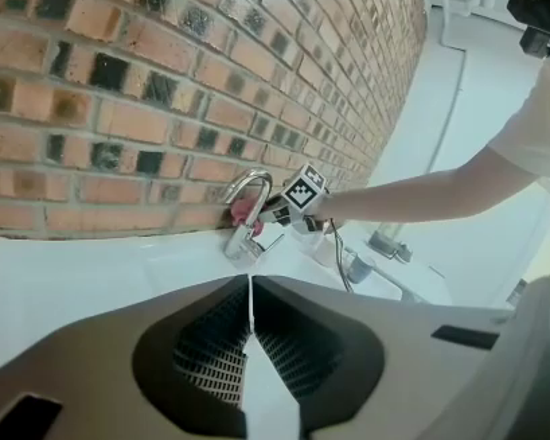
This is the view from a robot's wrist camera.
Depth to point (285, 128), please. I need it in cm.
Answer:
48.9
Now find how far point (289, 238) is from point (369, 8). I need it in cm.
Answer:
87.2
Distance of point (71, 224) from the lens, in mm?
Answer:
252
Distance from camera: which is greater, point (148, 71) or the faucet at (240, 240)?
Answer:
faucet at (240, 240)
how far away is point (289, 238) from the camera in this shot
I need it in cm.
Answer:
77.4
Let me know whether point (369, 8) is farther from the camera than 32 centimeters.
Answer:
Yes
